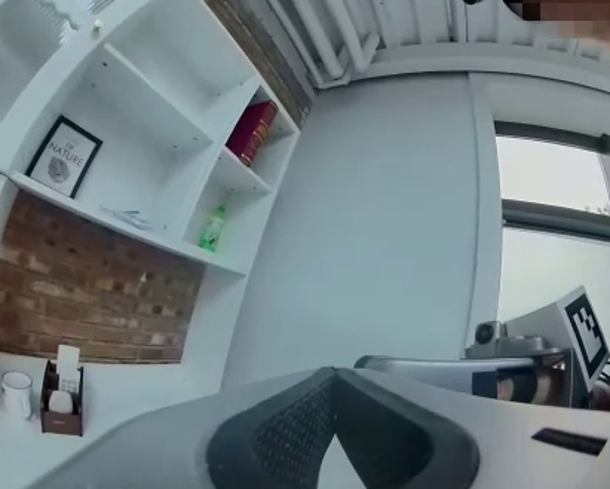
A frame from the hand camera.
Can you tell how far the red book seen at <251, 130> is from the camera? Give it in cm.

Its depth is about 73.1 cm.

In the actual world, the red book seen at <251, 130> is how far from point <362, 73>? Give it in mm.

Approximately 1102 mm.

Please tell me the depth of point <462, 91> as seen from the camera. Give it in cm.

99.1 cm from the camera.

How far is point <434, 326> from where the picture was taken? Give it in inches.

Point <434, 326> sits about 28.1 in away.

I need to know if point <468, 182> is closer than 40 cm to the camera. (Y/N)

N

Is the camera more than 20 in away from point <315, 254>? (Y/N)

Y

